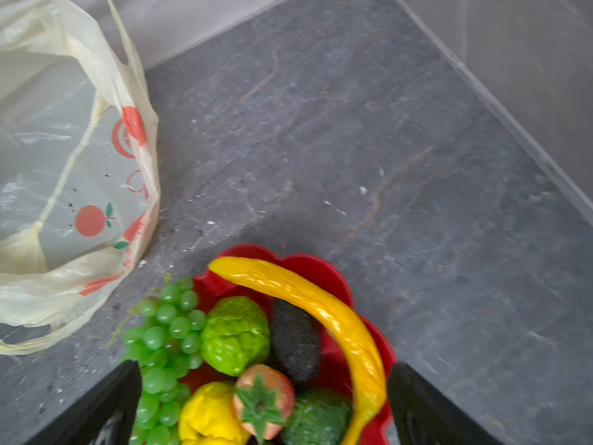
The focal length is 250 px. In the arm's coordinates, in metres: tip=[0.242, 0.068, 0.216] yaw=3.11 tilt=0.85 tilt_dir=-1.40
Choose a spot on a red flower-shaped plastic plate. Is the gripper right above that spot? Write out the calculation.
Red flower-shaped plastic plate: pixel (214, 289)
Spot straight below the gripper: (299, 345)
Gap right in the picture ≈ -0.098 m
Gap up in the picture ≈ 0.055 m
Picture right, in the arm's axes = (cos(yaw), sin(yaw)) = (cos(3.11), sin(3.11)) = (-1.000, 0.032)
Picture up, in the arm's axes = (-sin(yaw), cos(yaw)) = (-0.032, -1.000)
Move = gap right × picture right + gap up × picture up = -0.098 × (-1.000, 0.032) + 0.055 × (-0.032, -1.000) = (0.096, -0.058) m
Target = tip + move = (0.242, 0.068) + (0.096, -0.058) = (0.338, 0.010) m
Distance to move = √(0.096² + (-0.058)²) = 0.112 m
Lined up (within 0.02 m)? 0.112 ≥ 0.02, so no
